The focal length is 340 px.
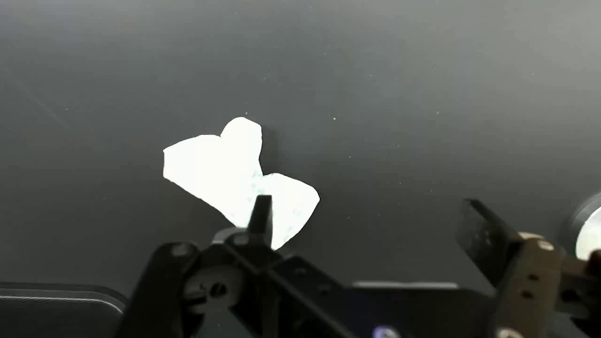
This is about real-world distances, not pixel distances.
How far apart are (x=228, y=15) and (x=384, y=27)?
7.84 inches

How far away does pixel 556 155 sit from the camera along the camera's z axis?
506 mm

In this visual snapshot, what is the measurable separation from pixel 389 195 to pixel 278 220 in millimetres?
169

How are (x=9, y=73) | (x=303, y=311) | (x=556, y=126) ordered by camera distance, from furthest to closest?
1. (x=556, y=126)
2. (x=9, y=73)
3. (x=303, y=311)

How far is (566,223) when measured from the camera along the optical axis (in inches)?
21.28

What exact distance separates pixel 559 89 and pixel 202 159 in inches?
19.85

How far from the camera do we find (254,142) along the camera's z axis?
1.522ft

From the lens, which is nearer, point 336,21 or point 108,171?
point 336,21

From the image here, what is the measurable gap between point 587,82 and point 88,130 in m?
0.69

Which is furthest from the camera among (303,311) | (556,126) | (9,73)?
(556,126)

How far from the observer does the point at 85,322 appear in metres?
0.51

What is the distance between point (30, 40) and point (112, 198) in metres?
0.22

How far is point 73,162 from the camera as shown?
0.48 metres

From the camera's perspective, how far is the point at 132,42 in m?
0.44

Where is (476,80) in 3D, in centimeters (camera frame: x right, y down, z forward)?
(23.7, -12.3, 47.0)

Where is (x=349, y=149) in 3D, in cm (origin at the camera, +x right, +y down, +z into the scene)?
(6.7, -3.0, 49.0)

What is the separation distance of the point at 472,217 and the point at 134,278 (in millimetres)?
533

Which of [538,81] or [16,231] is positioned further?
[16,231]

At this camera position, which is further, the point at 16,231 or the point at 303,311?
the point at 16,231

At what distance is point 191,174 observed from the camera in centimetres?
48.1

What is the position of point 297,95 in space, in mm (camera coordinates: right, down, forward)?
(-6, -102, 465)

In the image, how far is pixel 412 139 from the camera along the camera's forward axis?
490mm

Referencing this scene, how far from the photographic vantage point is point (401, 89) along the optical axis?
0.47m
